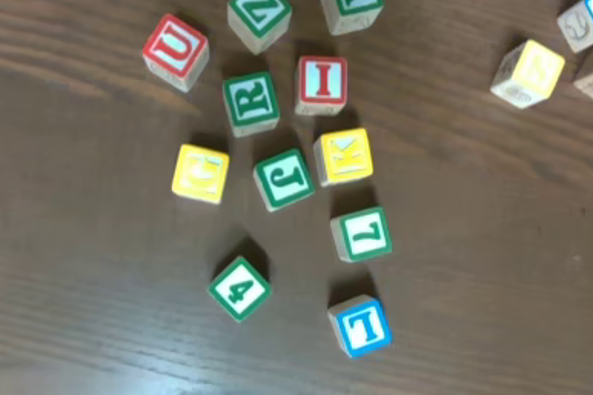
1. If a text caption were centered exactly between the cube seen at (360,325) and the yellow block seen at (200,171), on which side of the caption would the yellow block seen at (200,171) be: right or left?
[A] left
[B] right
A
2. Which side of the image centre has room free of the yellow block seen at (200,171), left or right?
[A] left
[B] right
B
